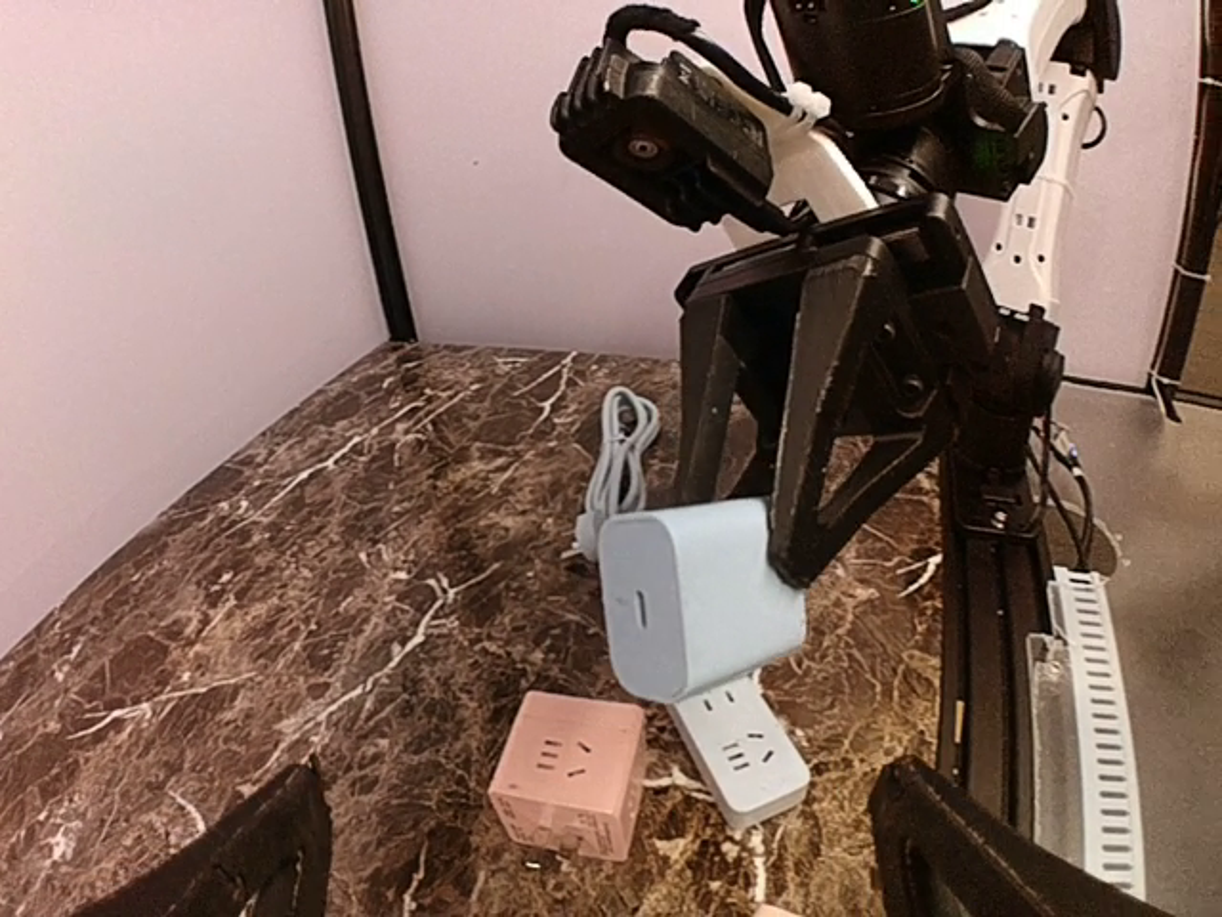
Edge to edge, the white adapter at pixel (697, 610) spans 4.4 cm.
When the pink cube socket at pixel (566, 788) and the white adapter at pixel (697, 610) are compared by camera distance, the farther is the pink cube socket.
